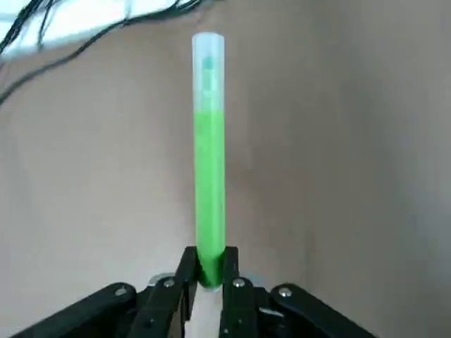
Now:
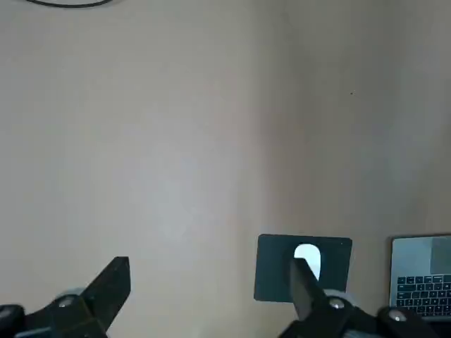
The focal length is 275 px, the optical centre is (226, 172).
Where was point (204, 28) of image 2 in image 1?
[90, 159]
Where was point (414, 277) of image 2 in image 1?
out of view
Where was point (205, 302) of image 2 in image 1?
out of view
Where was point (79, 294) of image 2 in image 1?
on the gripper
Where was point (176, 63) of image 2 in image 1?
[60, 219]
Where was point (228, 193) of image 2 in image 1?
out of view
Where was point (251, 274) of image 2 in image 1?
out of view
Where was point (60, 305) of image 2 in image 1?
on the gripper
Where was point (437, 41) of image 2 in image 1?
[420, 89]
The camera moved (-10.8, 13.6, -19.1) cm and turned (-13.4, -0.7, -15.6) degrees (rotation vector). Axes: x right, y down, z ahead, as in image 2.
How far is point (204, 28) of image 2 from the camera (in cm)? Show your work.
In image 1: (90, 159)
Lens distortion: small
Without the rotation = (90, 159) rotated by (13.4, 0.7, 15.6) degrees = (105, 55)
Shift in x = 105 - 204 = -99 px
Pixels from centre = 105 - 226 = -121 px
Depth = (focal length · move right - pixels from centre · move ahead) / shift = (275 · (-10.8) - (-121) · (-19.1)) / (-99) = (-2970 - 2311.1) / (-99) = -5281.1 / (-99) = 53.3 cm
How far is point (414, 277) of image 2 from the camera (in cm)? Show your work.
In image 1: out of view, so can't triangulate
Depth ≈ 60.7 cm
